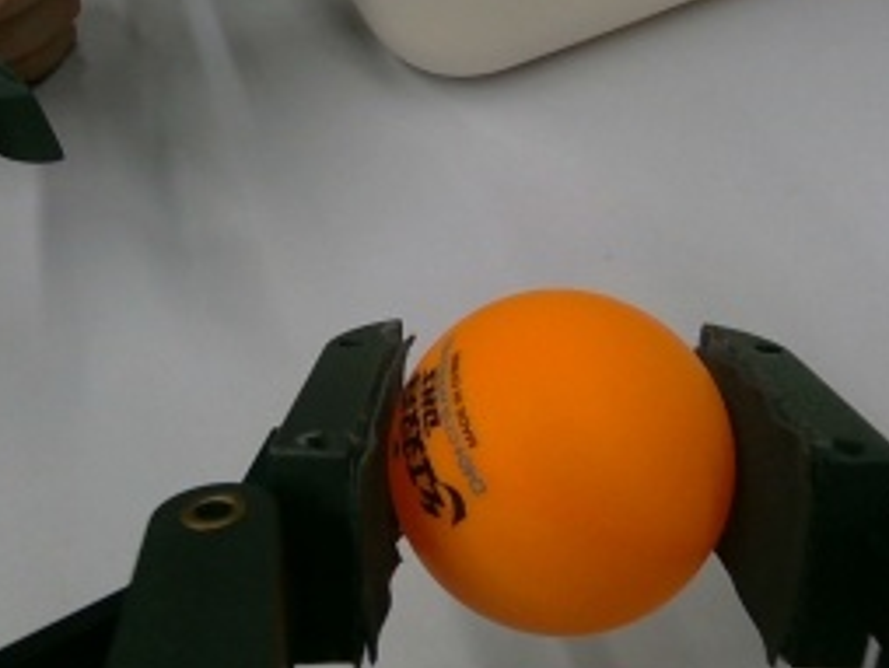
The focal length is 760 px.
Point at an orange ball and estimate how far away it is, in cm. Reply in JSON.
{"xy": [561, 442], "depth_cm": 6.2}
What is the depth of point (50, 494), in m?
0.176
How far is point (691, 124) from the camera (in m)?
0.213
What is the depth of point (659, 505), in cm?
6.4
